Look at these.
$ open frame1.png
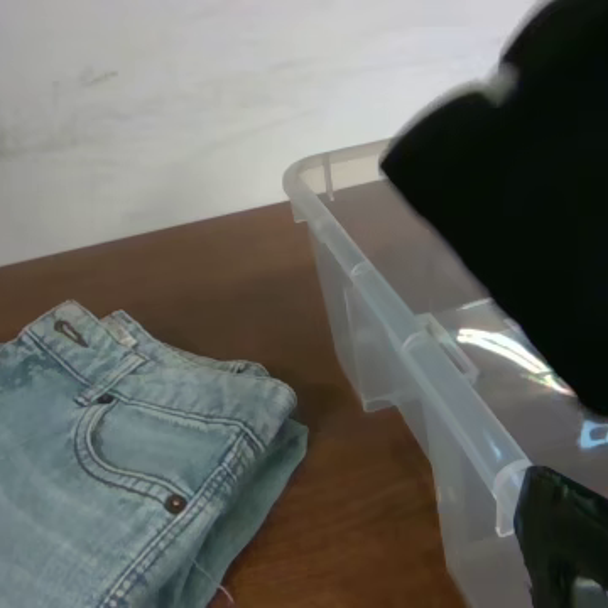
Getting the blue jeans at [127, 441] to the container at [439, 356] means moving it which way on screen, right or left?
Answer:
right
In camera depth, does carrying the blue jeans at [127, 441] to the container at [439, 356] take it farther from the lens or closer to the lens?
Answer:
closer
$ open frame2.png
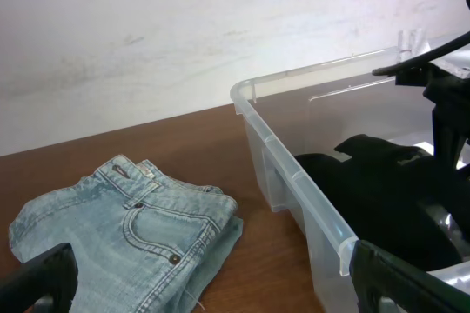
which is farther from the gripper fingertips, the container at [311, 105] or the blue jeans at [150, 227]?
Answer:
the container
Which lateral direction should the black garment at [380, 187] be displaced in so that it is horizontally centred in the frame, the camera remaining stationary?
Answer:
left
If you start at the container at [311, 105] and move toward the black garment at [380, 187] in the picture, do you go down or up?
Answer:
down
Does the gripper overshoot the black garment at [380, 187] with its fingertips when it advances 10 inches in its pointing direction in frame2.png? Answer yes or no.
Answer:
yes
